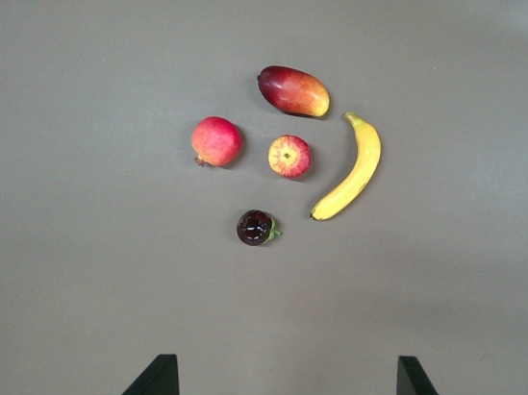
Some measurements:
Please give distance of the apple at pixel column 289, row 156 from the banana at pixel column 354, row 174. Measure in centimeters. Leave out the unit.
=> 11.5
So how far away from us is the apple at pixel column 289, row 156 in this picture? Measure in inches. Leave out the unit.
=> 23.4
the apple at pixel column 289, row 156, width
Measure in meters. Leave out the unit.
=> 0.069
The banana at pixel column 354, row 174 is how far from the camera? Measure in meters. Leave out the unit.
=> 0.625
